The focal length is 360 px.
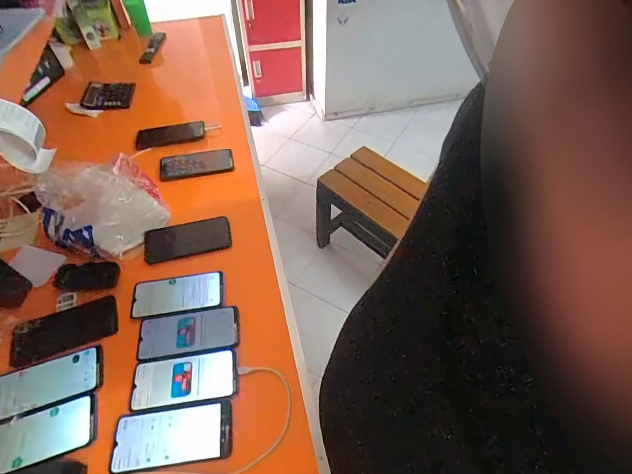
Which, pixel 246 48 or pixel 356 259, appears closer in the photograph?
pixel 356 259

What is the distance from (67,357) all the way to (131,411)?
6.00 inches

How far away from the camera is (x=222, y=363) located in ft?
1.907

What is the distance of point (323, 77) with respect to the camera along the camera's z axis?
2578mm

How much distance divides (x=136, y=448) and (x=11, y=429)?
19.3 centimetres

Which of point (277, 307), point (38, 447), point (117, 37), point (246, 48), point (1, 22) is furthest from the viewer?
point (246, 48)

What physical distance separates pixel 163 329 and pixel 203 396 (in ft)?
0.455

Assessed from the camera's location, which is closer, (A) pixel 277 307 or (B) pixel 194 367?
(B) pixel 194 367

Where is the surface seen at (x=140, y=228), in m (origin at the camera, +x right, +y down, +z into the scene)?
(-0.347, -0.017, 0.712)

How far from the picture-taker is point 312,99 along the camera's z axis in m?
2.536

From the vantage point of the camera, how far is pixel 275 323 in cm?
113.3

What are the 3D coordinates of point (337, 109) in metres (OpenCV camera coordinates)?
(0.165, -0.978, 2.761)

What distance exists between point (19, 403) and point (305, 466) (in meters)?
0.453

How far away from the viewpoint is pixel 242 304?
1.066 meters

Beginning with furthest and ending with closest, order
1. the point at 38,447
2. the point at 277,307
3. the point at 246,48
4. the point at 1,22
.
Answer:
the point at 246,48 → the point at 277,307 → the point at 1,22 → the point at 38,447

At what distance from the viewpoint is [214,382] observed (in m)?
0.564

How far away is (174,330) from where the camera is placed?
618 mm

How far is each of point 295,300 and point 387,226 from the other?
0.501m

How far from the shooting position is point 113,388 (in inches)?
22.13

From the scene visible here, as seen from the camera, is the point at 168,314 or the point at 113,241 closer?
the point at 168,314

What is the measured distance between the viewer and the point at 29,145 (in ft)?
1.567

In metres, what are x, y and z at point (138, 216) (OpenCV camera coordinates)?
(-0.351, -0.041, 0.710)

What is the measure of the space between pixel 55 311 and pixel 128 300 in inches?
4.92
